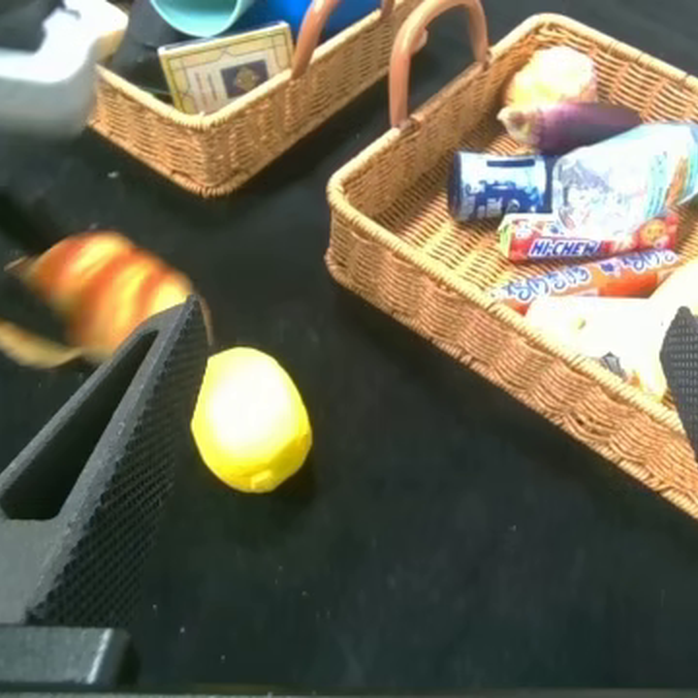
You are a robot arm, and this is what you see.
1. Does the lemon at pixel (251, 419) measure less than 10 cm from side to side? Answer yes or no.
Yes.
